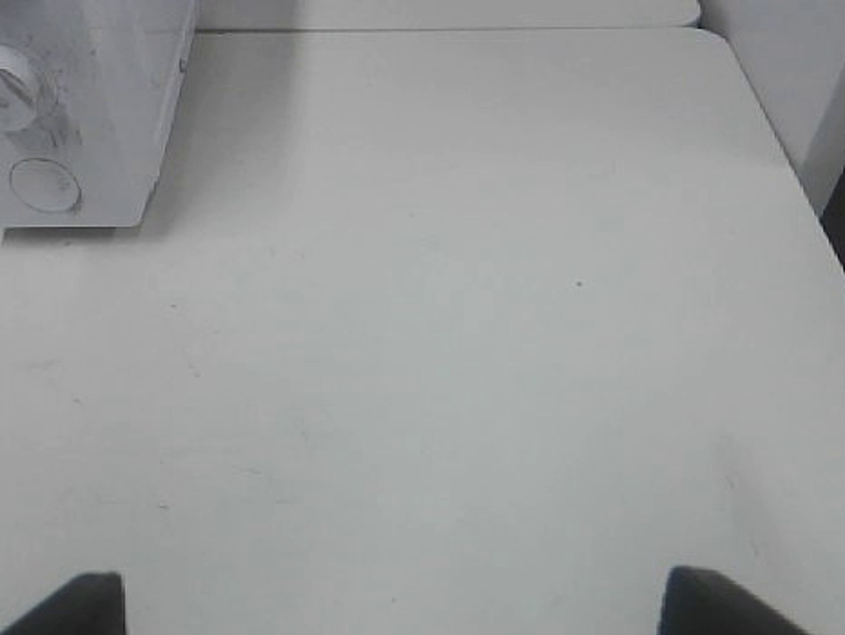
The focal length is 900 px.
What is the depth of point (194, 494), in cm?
41.7
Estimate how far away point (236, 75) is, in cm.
64.3
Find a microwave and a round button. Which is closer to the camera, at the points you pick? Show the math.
Microwave: pixel (31, 107), depth: about 43.7 cm
Round button: pixel (42, 182), depth: about 49.0 cm
Depths: 43.7 < 49.0
Closer to the camera: microwave
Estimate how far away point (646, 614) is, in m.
0.38
